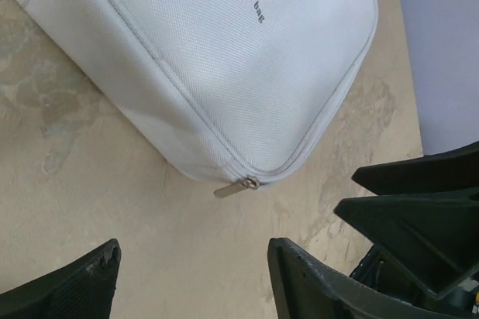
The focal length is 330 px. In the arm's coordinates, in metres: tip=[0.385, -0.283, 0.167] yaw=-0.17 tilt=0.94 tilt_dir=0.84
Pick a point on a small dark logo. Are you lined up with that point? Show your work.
Small dark logo: pixel (262, 18)
Going straight down, the gripper lands at: (97, 207)
Error right in the picture ~ 0.085 m
Error up in the picture ~ 0.136 m
Picture right, in the arm's axes = (cos(yaw), sin(yaw)) = (cos(-0.17), sin(-0.17)) = (0.986, -0.169)
Picture up, in the arm's axes = (-sin(yaw), cos(yaw)) = (0.169, 0.986)
Move = error right * picture right + error up * picture up = 0.085 * (0.986, -0.169) + 0.136 * (0.169, 0.986) = (0.107, 0.120) m
New position = tip + move = (0.385, -0.283) + (0.107, 0.120) = (0.492, -0.163) m
Distance to move = sqrt(0.107**2 + 0.120**2) = 0.161 m
Lined up (within 0.02 m)? 0.161 >= 0.02, so no
